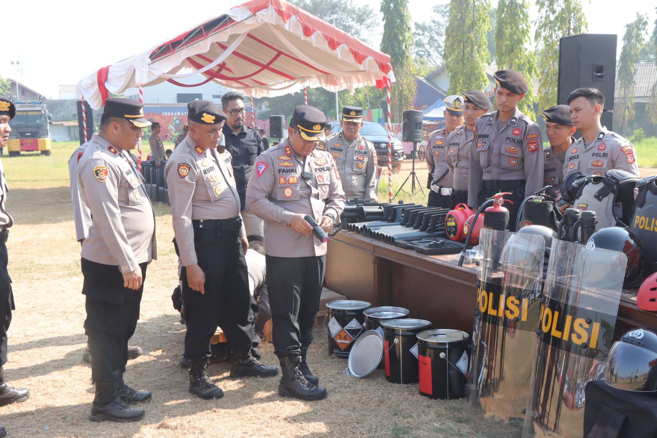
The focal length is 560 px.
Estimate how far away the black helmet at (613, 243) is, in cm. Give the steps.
Opposite edges: (596, 231), (638, 277)
True size: about 30.2 cm
Size in the image = sqrt((638 - 596)^2 + (277 - 231)^2) = 62 px
Depth = focal length * true size / size in the image = 560 * 30.2 / 62 = 272.8 cm
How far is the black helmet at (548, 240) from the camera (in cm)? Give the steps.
Opposite edges: (519, 228), (549, 257)
True size: about 24.4 cm
Size in the image = sqrt((549 - 519)^2 + (257 - 228)^2) = 42 px
Depth = focal length * true size / size in the image = 560 * 24.4 / 42 = 325.3 cm
